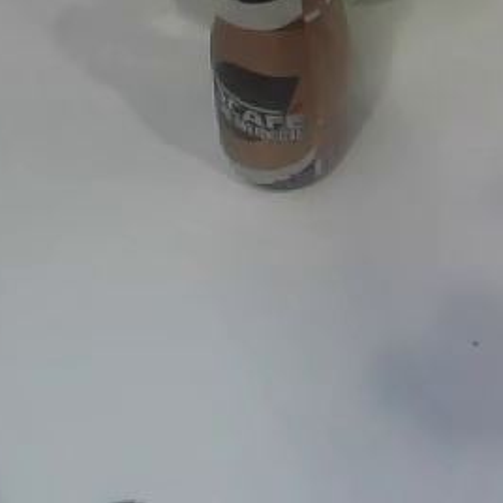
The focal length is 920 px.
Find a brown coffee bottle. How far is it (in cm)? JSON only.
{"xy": [280, 34], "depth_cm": 33.5}
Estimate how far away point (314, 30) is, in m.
0.339
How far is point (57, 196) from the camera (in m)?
0.424
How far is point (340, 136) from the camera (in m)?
0.420
